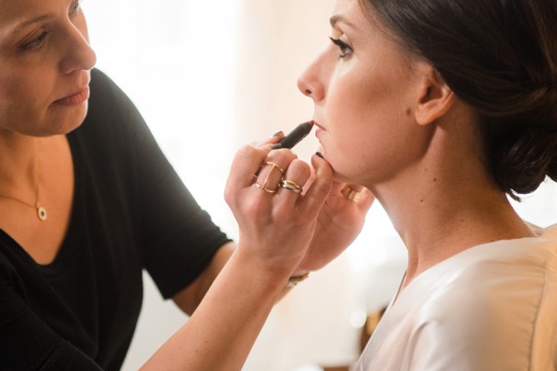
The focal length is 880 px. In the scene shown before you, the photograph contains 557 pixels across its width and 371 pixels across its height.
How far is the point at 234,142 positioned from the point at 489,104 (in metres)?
2.08

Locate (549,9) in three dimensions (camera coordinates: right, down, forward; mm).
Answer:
(309, -201, 1017)

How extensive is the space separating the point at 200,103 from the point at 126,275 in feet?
5.84

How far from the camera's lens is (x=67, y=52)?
1.19 m

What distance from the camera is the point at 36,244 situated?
4.40 feet

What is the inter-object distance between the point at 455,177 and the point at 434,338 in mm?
240

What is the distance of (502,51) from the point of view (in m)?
1.02

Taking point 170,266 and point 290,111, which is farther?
point 290,111

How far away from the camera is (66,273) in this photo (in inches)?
53.0

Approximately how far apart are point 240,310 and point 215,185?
2.11 meters

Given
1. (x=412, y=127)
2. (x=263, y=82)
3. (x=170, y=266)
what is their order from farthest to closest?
(x=263, y=82)
(x=170, y=266)
(x=412, y=127)

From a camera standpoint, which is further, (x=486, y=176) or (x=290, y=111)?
(x=290, y=111)

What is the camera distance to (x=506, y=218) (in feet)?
3.62

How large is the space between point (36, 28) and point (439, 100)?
537 mm

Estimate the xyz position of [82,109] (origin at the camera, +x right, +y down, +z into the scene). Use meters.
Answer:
(-0.28, -0.11, 1.24)

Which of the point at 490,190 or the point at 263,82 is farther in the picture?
the point at 263,82

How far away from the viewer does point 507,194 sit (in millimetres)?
1174

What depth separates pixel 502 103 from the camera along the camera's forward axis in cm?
105

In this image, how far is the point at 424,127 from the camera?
3.62 ft

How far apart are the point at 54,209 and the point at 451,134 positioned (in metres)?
0.66

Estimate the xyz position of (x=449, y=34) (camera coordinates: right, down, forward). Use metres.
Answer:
(0.20, -0.18, 1.03)

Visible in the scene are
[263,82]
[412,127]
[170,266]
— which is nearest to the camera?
[412,127]

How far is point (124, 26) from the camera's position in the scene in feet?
10.2
